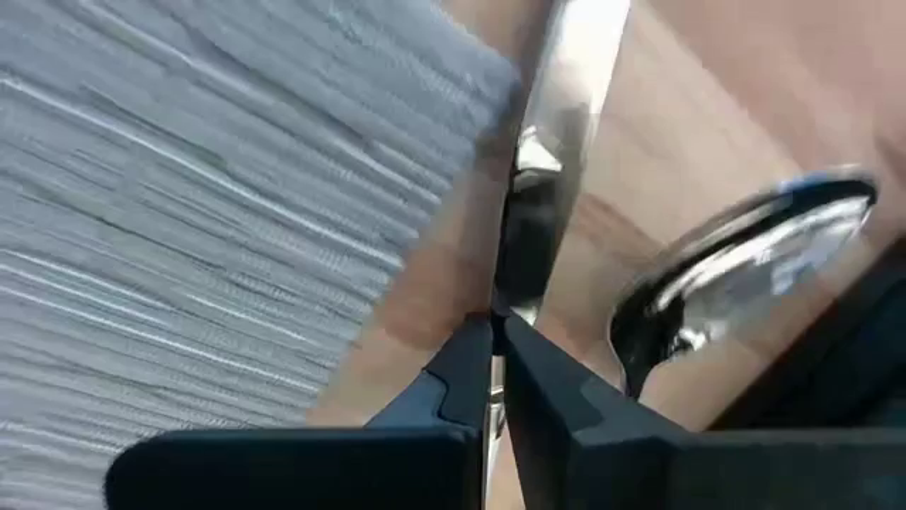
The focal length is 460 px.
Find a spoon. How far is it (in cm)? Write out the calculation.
Location: (743, 269)
Endpoints: (613, 349), (864, 174)
Apparent size = √((864 − 613)² + (349 − 174)²) = 306 px
Real size ≈ 8.3 cm
Depth = focal length × real size ÷ apparent size = 460 × 8.3 ÷ 306 = 12.5 cm
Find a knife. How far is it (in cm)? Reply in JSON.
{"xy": [545, 169], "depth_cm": 9.8}
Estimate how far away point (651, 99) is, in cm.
10.4
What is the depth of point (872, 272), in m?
0.14
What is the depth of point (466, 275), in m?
0.11
